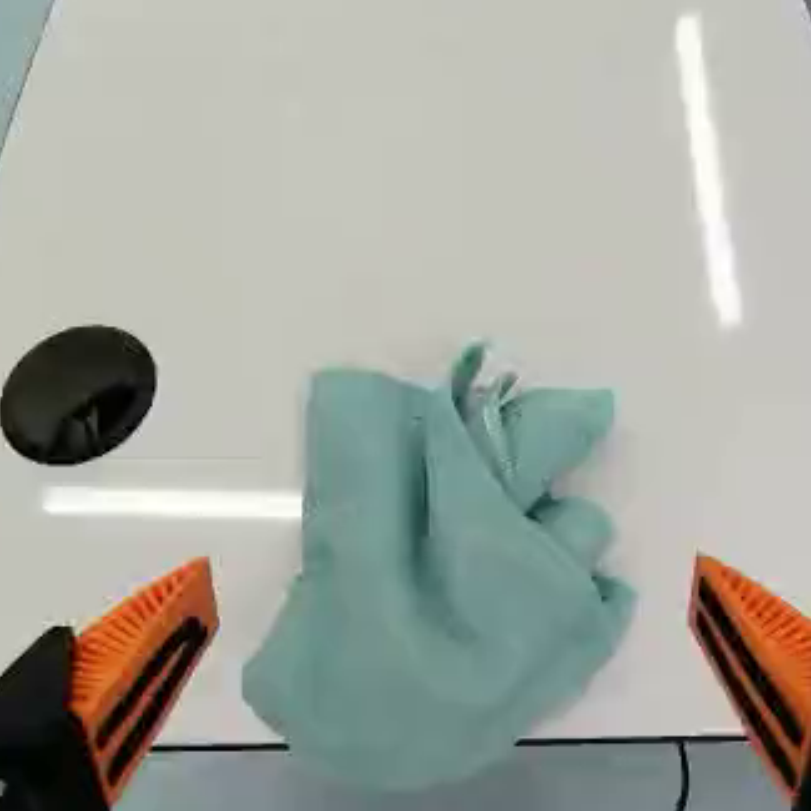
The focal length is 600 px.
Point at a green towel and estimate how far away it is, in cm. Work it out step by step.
Position in the image: (447, 580)
Opposite edges: (403, 788), (498, 377)
Apparent span = √((498 − 403)² + (788 − 377)²) = 422 px
True span ≈ 19.1 cm
Depth = focal length × true span / apparent span = 600 × 19.1 / 422 = 27.2 cm
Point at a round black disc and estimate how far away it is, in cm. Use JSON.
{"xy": [76, 395], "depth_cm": 34.0}
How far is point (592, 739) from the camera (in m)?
0.275
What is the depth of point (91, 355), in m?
0.350
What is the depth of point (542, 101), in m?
0.426
